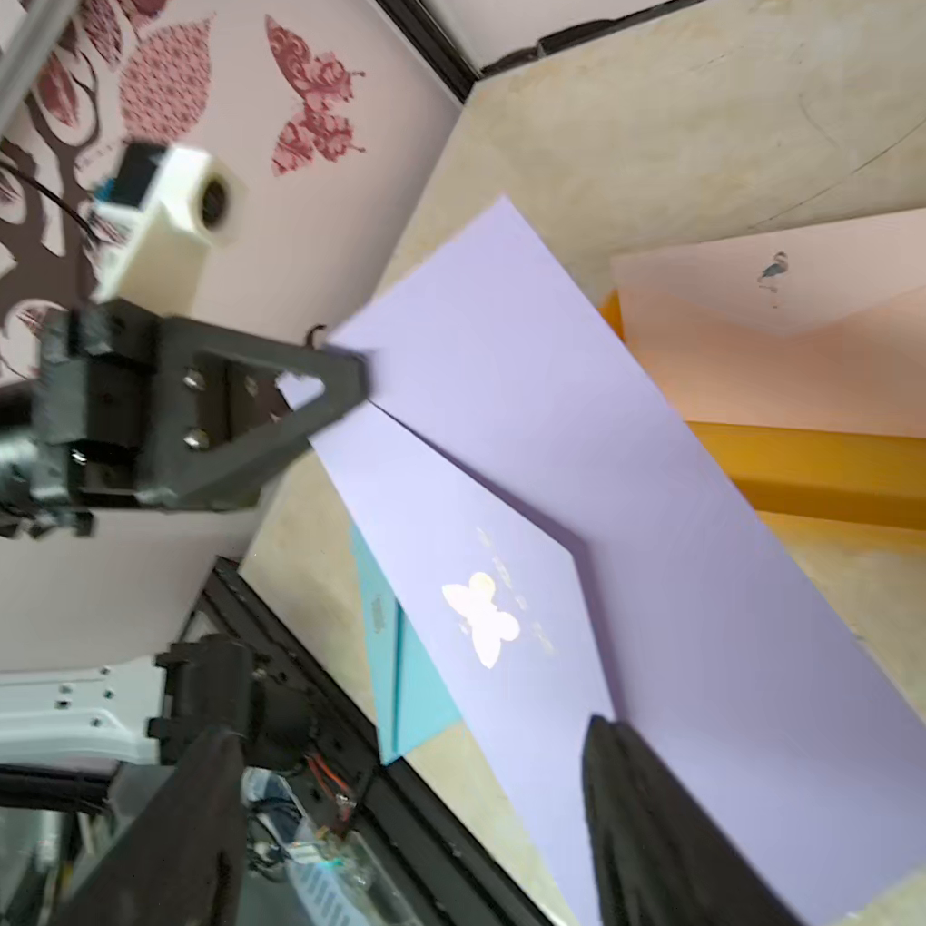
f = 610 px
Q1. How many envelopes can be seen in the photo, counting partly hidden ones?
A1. Three

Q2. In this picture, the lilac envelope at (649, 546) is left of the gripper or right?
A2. right

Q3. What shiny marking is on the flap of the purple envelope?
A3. A butterfly

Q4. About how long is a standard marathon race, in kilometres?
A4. About 42 km

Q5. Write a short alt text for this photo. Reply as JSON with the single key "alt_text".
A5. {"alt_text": "A black robot gripper holding a purple envelope above a table"}

